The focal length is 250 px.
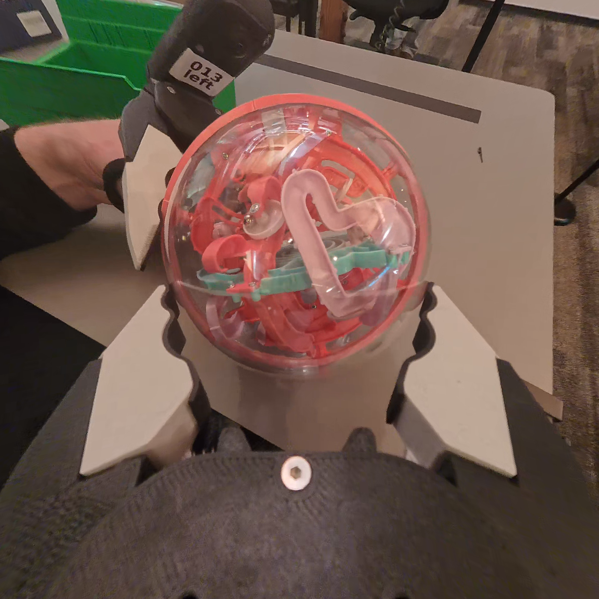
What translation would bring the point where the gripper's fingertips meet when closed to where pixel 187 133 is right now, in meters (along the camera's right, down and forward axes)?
(-0.083, -0.107, 0.033)

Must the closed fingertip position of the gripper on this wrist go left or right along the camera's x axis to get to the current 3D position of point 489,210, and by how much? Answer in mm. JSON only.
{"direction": "right", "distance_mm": 245}

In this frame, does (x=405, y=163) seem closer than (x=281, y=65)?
Yes

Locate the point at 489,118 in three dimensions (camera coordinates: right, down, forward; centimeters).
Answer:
(32.7, -31.2, 43.3)

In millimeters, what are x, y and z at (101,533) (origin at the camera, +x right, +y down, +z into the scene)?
(-33, 39, 42)

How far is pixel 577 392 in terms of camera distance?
2.956ft

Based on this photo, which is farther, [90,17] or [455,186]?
[90,17]

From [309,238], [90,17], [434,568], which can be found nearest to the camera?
[434,568]

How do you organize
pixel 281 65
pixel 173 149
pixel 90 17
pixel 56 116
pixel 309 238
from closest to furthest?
pixel 309 238 → pixel 173 149 → pixel 56 116 → pixel 90 17 → pixel 281 65

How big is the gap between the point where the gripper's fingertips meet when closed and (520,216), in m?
0.341

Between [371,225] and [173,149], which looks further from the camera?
[173,149]

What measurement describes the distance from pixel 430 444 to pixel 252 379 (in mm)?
173

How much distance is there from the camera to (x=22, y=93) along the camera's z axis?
0.295 m

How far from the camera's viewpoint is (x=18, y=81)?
28.1 cm

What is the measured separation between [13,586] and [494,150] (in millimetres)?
561

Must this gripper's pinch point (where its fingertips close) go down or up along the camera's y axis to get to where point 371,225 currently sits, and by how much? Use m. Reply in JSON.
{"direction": "up", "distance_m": 0.019}

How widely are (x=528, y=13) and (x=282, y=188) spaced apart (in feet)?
16.220

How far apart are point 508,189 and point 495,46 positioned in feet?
11.384

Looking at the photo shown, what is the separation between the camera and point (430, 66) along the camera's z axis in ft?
1.720

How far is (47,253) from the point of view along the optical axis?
0.270 metres

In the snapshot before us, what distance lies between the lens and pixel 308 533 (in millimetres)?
42

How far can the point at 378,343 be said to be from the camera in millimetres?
125

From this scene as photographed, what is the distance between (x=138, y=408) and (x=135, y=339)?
0.030 metres

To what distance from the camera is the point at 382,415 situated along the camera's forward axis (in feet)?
0.673

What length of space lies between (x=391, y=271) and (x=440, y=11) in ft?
7.258

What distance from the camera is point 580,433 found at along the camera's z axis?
84.0cm

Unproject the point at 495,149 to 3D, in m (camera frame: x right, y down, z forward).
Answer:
(0.302, -0.231, 0.388)
